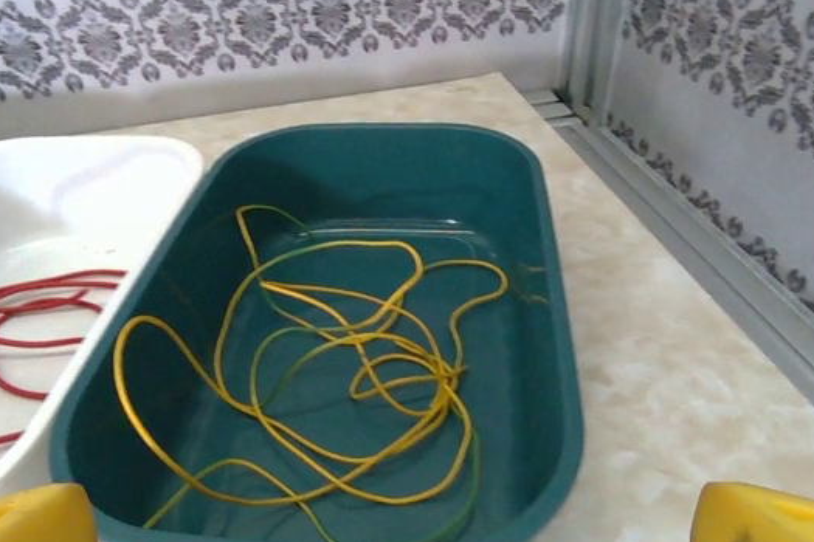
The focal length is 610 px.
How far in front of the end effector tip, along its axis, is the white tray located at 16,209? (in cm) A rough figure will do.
28 cm

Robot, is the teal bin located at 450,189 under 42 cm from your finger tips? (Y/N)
Y

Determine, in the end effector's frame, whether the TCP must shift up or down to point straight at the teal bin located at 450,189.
down

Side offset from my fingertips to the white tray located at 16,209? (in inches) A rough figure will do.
left 9 in

